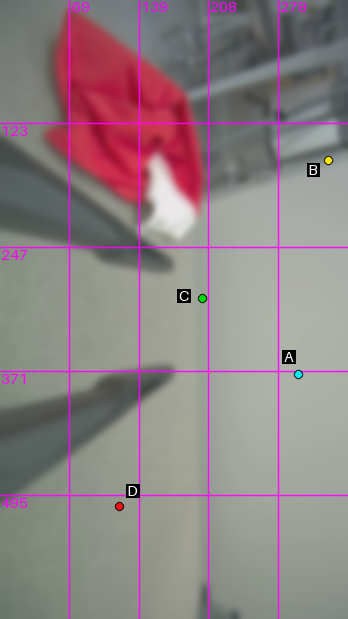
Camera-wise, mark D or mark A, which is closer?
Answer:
Mark D is the nearer one.
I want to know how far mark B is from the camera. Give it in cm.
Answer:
About 56.2 cm from the camera.
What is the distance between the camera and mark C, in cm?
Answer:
73.4 cm, roughly.
